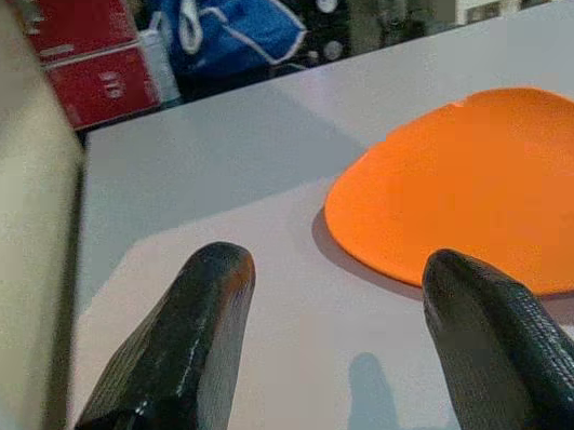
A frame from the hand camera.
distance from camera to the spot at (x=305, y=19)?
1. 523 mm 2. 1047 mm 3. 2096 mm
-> 2.
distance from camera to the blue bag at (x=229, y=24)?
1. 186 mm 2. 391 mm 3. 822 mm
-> 3.
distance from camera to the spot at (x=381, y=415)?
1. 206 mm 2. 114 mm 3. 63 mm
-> 1.
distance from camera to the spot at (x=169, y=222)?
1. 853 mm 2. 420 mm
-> 2.
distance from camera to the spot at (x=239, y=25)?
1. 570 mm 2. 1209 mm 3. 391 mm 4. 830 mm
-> 4.
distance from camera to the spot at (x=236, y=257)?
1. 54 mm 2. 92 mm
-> 2.
